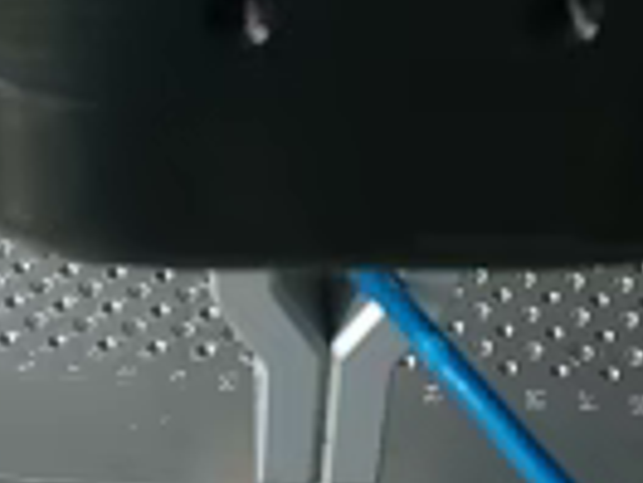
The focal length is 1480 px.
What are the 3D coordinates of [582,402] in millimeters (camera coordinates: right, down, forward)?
(101, 63, 580)

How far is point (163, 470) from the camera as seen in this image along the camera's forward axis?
1.771 feet

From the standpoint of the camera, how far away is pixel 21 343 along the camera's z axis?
57.9 cm

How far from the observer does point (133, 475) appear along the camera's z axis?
536mm

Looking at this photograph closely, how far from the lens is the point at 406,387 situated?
0.579 metres

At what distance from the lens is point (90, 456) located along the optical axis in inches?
21.34

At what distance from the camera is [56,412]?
555 millimetres

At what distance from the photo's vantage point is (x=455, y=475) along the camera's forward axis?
54.8 centimetres

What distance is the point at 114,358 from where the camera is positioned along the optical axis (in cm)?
57.7

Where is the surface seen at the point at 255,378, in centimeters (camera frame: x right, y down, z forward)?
(-2.5, 5.3, 57.4)

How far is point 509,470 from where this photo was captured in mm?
553
